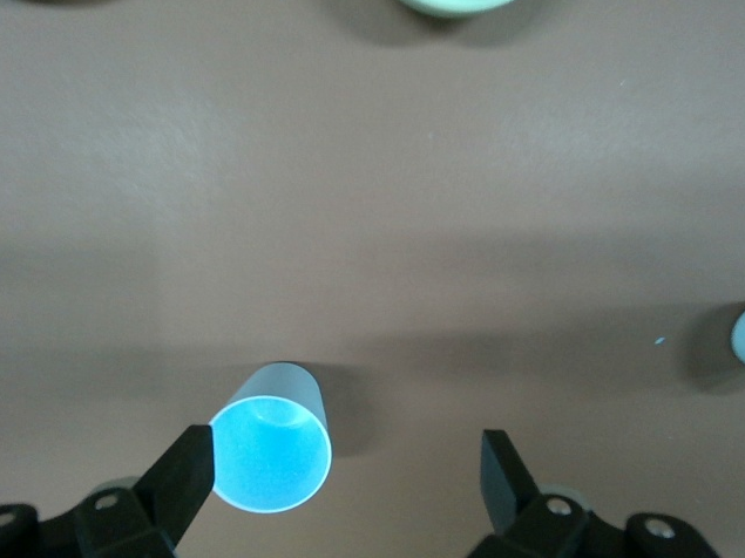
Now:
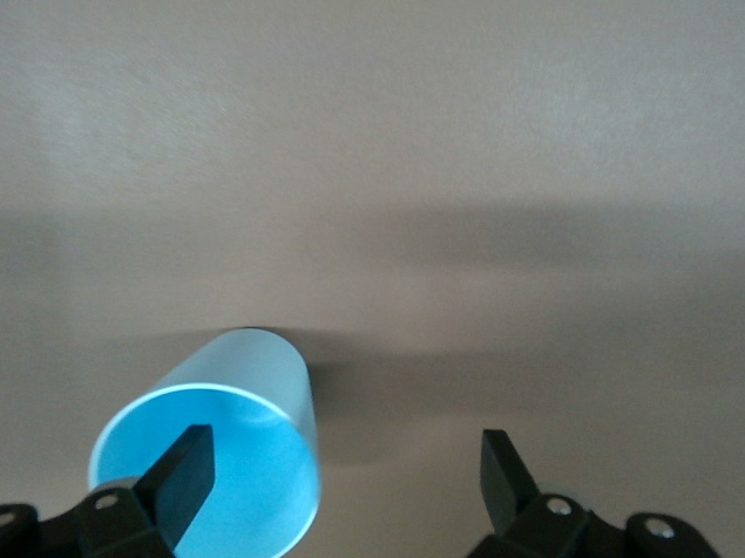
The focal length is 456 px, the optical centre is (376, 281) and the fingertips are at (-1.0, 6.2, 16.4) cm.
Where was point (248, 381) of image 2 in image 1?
[288, 392]
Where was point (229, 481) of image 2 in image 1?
[266, 466]
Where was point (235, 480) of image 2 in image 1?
[270, 466]
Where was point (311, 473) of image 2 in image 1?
[326, 454]
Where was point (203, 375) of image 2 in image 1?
[258, 390]
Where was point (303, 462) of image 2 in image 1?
[320, 446]
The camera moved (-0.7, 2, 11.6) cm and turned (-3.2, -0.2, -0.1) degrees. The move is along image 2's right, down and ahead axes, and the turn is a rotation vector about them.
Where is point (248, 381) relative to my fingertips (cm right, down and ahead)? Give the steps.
Same point in image 1: (288, 392)
Lens distortion: small
With the camera's turn undone = (288, 392) rotated by (3.2, 0.2, 0.1) degrees = (291, 365)
Parallax in x = 291 - 248 = 43 px
Pixels from centre = 291 - 376 = -85 px
Depth = (focal length × move right - pixels from centre × move ahead) / parallax = (456 × (-0.7) - (-85) × 11.6) / 43 = (-319.2 - (-986)) / 43 = 666.8 / 43 = 15.5 cm
Right of the camera = (x - centre x) × depth / focal length = (248 - 376) × 15.5 / 456 = -4.4 cm
Down from the camera = (y - centre y) × depth / focal length = (381 - 281) × 15.5 / 456 = 3.4 cm
From the fingertips = (right, down, depth) - fingertips = (-4.4, 3.4, 15.5) - (-1.0, 6.2, 16.4) = (-3.4, -2.8, -0.9) cm
Between the fingers? no
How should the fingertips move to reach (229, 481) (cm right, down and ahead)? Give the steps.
Same point in image 1: (266, 466)
Lens distortion: small
With the camera's turn undone = (266, 466) rotated by (3.2, 0.2, 0.1) degrees = (270, 437)
Parallax in y = 437 - 481 = -44 px
Pixels from centre = 437 - 281 = 156 px
Depth = (focal length × move down - pixels from centre × move ahead) / parallax = (456 × 2 - 156 × 11.6) / (-44) = (912 - 1809.6) / (-44) = -897.6 / (-44) = 20.4 cm
Right of the camera = (x - centre x) × depth / focal length = (229 - 376) × 20.4 / 456 = -6.6 cm
Down from the camera = (y - centre y) × depth / focal length = (481 - 281) × 20.4 / 456 = 8.9 cm
From the fingertips = (right, down, depth) - fingertips = (-6.6, 8.9, 20.4) - (-1.0, 6.2, 16.4) = (-5.6, 2.7, 4.0) cm
Between the fingers? no
